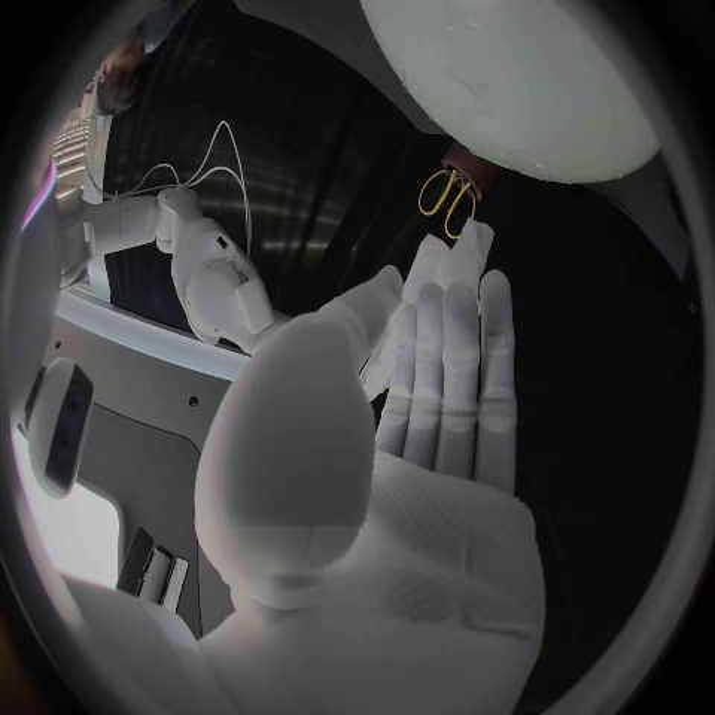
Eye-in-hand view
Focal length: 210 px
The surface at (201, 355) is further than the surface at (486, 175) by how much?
100.2 centimeters.
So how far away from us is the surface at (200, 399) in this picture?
108.0 centimeters.
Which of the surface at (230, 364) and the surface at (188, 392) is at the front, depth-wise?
The surface at (188, 392).
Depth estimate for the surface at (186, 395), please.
103.3 centimeters.
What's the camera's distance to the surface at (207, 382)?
116.5 centimeters.
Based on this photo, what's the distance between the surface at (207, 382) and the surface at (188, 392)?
15.1 centimeters.
